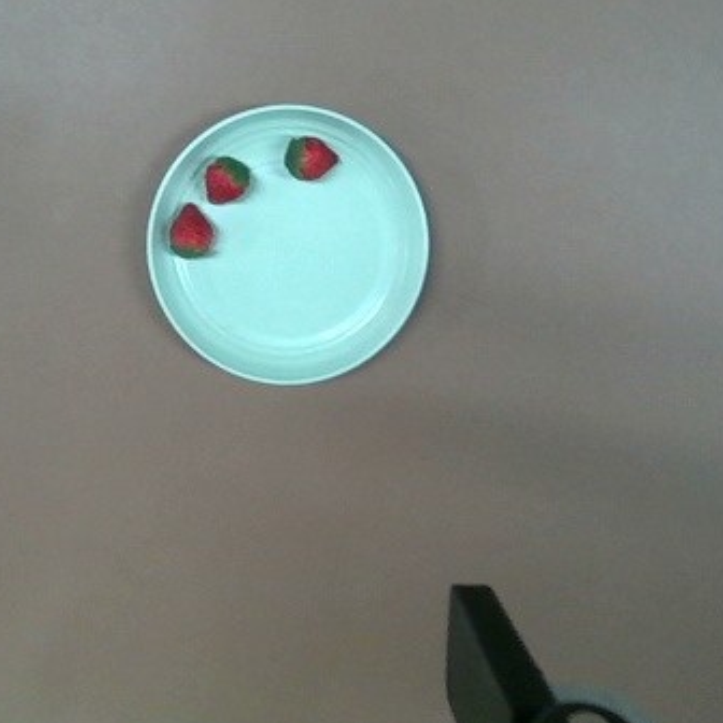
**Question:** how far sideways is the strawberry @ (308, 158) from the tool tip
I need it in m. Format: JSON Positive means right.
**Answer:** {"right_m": 0.045}

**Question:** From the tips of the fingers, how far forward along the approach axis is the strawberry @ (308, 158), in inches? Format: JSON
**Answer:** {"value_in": 16.5}

